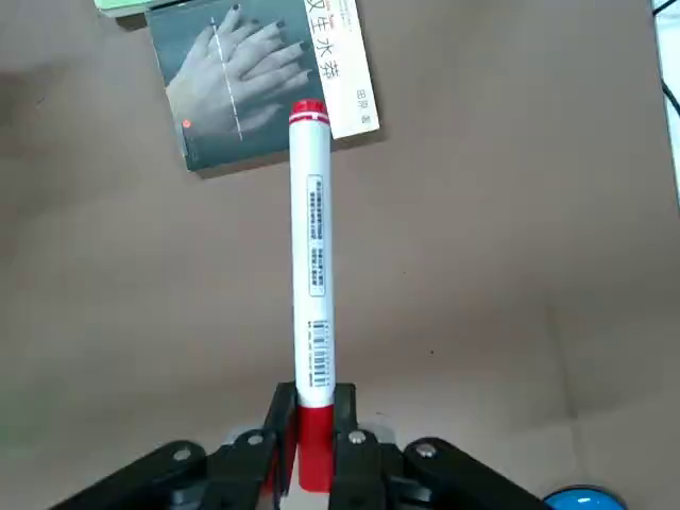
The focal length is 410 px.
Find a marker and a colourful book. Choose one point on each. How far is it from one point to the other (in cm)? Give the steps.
Marker: at (310, 128), depth ≈ 15.1 cm
Colourful book: at (237, 63), depth ≈ 42.1 cm
Gap in the image plane ≈ 17.9 cm
Depth gap = 42.1 - 15.1 = 27.0 cm
Straight-line distance = sqrt(gap in the image plane^2 + depth gap^2) = sqrt(17.9^2 + 27.0^2) = 32.4 cm
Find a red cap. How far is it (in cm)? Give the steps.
Pixel: (315, 438)
Edge pixels: (315, 408), (315, 491)
Span in the image = 491 - 408 = 83 px
Actual span ≈ 3.0 cm
Distance = focal length * actual span / span in the image = 410 * 3.0 / 83 = 14.8 cm
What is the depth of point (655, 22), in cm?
41.8
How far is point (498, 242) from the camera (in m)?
0.459
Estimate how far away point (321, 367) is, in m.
0.148
